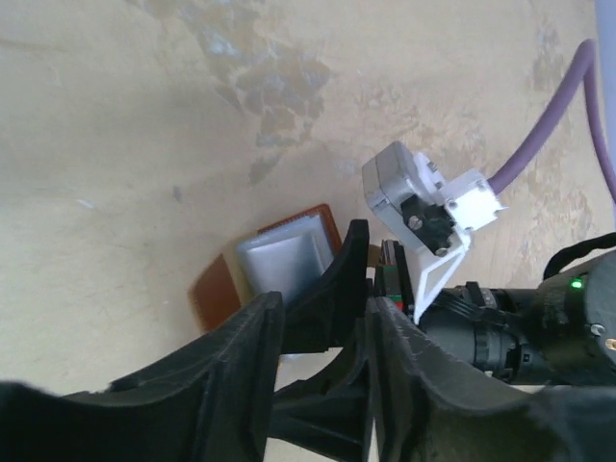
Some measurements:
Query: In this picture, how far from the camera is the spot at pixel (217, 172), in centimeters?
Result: Somewhere near 29.8 cm.
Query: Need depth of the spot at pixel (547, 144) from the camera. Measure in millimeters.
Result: It's about 508 mm away.
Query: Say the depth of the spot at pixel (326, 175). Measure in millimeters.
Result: Depth: 343 mm.
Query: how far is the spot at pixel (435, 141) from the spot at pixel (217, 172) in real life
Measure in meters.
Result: roughly 0.224 m
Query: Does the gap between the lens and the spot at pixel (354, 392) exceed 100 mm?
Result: Yes.
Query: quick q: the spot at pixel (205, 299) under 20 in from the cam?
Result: Yes.
